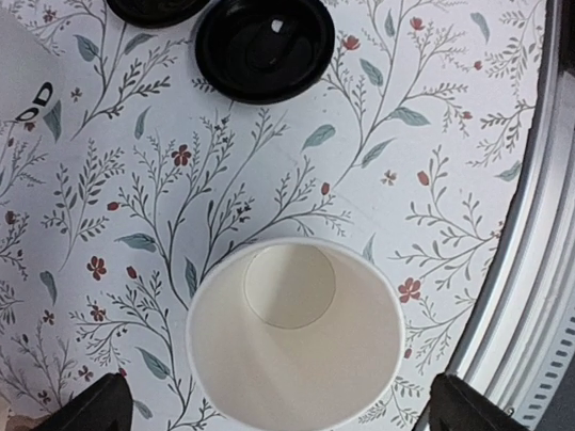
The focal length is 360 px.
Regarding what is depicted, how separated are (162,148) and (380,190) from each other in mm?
152

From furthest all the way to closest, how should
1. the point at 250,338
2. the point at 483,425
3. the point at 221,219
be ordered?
the point at 221,219 > the point at 250,338 > the point at 483,425

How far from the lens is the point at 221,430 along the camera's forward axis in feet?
0.817

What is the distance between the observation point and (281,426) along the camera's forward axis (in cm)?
13.9

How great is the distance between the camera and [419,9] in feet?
0.774

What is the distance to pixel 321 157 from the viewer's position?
0.240 metres

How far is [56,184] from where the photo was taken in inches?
9.37

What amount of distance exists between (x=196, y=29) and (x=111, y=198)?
13.7 centimetres

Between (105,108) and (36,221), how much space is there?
4.12 inches

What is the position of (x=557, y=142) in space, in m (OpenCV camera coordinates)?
(0.225, -0.060, 0.242)

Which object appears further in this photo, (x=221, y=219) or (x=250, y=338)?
(x=221, y=219)

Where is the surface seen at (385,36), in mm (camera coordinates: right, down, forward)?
(72, -130, 237)

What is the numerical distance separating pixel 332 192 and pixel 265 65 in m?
0.097

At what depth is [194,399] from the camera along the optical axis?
0.248 m

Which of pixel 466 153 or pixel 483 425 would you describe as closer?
pixel 483 425

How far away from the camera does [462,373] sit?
250mm

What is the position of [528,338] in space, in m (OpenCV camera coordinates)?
(0.204, 0.104, 0.250)

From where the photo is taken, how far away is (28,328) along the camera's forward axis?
24.3 cm

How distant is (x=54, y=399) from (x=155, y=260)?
172mm

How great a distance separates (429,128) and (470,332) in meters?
0.158

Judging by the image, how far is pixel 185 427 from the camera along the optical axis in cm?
24.9

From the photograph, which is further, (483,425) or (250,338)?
(250,338)

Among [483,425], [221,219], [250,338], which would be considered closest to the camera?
[483,425]
